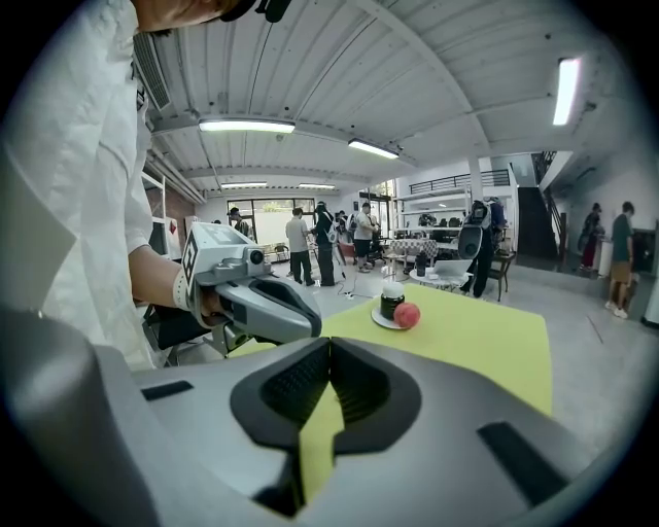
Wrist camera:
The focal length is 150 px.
How far do you reckon the surface at <200, 212> is from the surface at <454, 340> (feet)? Reply in plain English.
Answer: The distance is about 19.0 feet.
How far do you reckon the surface at <195, 194> is from the surface at <203, 208> (feet)? Reply in plain English.
Answer: The distance is about 3.0 feet.
How far do you reckon the surface at <227, 289> is from the surface at <251, 209> (feet)? Reply in plain English.
Answer: The distance is about 16.9 feet.
Range to the surface at <203, 208> (feet)? Reply in plain English.
Answer: The surface at <203, 208> sits about 12.6 feet away.
How far is the surface at <200, 212> from where the picture was taken (feet)? Reply in plain English.
Answer: I'd say 12.6 feet.
For this image, determine the depth of the surface at <251, 209>. Give it in feet. Reply in plain English.
Answer: Approximately 14.5 feet.
For this image, is the camera closer to the surface at <195, 194> or not, when compared with the surface at <227, 289>?
Answer: No.
Can you tell how far the surface at <454, 340> is from the camera (feet)? Reply in plain English.
Answer: About 1.0 feet.
